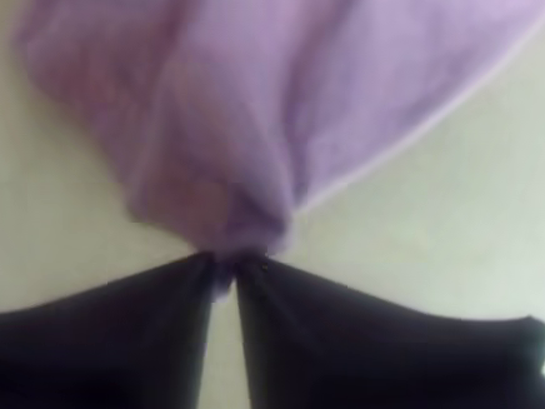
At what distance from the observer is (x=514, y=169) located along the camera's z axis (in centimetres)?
10.9

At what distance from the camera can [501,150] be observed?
4.33 inches

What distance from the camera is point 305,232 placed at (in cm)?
12.1

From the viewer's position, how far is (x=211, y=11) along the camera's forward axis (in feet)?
0.40

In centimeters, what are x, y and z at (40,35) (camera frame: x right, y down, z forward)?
(-9.0, -6.5, 14.1)

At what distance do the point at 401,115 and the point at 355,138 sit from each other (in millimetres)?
15

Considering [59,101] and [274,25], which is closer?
[274,25]

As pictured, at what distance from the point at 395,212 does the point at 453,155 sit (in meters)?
0.02

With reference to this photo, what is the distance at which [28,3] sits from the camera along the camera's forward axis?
14.7 cm

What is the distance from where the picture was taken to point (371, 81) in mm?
114

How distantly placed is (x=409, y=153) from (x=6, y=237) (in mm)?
149

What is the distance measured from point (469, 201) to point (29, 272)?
0.500ft

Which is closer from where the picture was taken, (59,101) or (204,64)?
(204,64)

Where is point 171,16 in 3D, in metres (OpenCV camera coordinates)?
(-0.032, -0.060, 0.127)

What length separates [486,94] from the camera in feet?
0.36

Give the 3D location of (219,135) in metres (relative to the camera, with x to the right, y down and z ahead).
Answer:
(-0.015, -0.019, 0.120)

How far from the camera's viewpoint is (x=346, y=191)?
11.9 centimetres

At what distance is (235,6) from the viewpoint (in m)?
0.12

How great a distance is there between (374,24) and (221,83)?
0.155 feet

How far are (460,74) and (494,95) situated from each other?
0.039 feet

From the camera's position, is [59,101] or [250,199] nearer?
[250,199]
